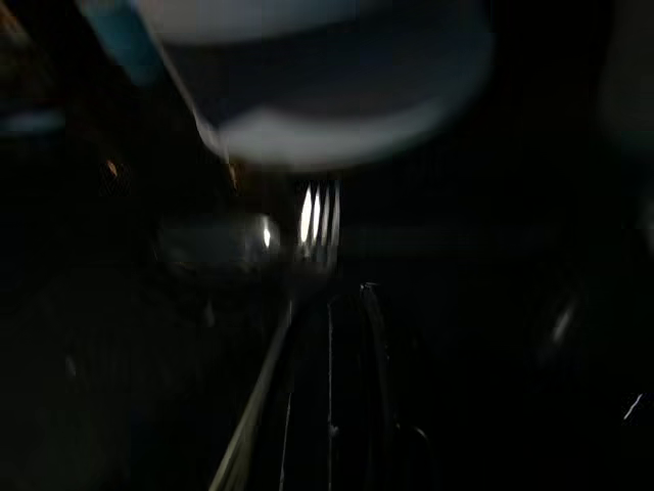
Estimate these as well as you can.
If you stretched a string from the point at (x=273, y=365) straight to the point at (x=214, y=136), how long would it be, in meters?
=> 0.228 meters.
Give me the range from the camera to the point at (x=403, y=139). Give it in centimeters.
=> 23.7 centimeters.
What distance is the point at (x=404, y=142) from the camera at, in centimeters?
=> 23.7 centimeters.
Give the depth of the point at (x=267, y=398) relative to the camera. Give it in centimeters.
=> 7.2 centimeters.
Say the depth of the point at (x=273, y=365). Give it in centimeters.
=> 7.8 centimeters.
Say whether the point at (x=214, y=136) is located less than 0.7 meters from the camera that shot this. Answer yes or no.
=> Yes.
